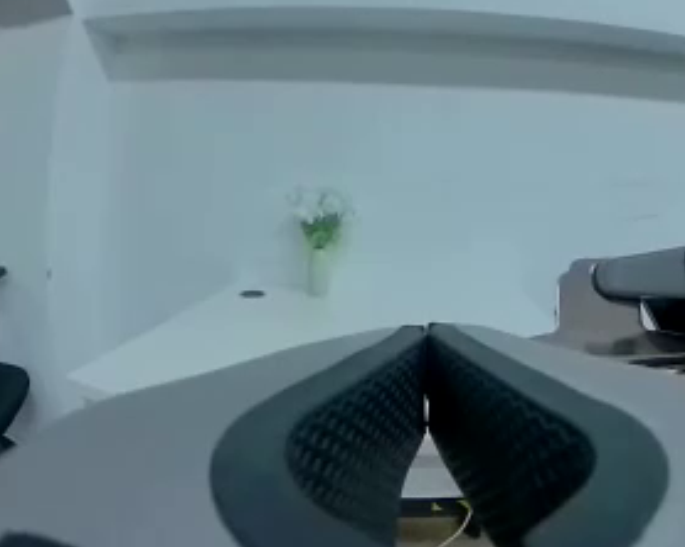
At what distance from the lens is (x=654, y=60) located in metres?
0.76

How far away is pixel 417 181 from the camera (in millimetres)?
990

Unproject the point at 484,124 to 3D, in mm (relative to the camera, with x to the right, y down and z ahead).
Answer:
(389, -400, 919)

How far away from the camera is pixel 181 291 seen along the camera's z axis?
1.20 metres

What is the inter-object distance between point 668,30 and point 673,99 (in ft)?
0.87

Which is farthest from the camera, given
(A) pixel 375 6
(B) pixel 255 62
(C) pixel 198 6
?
(B) pixel 255 62

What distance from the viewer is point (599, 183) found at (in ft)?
2.95

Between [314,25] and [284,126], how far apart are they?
0.31 metres

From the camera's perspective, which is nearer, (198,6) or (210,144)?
(198,6)

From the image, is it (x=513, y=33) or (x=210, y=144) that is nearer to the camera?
(x=513, y=33)

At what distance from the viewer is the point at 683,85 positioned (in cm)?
76.2

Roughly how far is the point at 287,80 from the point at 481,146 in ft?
1.98

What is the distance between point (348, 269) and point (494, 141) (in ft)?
1.80

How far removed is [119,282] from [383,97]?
1.05 meters

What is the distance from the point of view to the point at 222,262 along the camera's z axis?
3.778ft

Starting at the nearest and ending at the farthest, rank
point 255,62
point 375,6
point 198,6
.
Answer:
point 375,6 < point 198,6 < point 255,62

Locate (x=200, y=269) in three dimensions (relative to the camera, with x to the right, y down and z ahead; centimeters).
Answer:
(-42.8, 0.3, 117.2)

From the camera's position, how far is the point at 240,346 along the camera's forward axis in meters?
0.75

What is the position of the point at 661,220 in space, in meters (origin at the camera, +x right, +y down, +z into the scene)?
(0.963, -0.089, 0.889)

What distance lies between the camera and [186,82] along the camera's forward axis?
105.7cm

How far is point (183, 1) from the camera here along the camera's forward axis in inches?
33.25

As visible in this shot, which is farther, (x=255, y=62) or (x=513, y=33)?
(x=255, y=62)

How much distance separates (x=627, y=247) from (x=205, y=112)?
135.1cm
